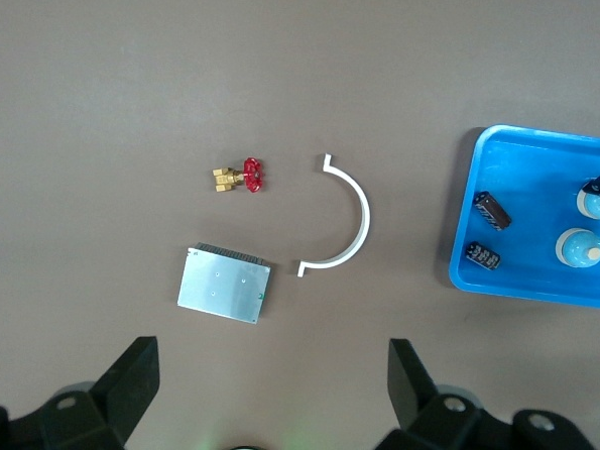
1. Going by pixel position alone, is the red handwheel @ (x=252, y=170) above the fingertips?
yes
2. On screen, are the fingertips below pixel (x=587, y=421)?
no
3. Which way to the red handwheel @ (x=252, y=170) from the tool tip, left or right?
left
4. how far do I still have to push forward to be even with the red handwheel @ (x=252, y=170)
42.1 centimeters
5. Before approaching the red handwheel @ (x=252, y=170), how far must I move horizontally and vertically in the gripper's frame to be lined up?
left: 5.7 centimeters / up: 8.8 centimeters
